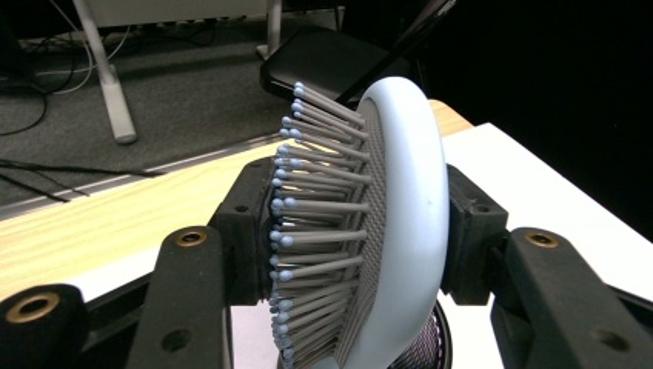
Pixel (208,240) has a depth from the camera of 72 millimetres.
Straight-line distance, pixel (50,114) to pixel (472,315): 1535 millimetres.
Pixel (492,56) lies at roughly 1099 millimetres from the camera.
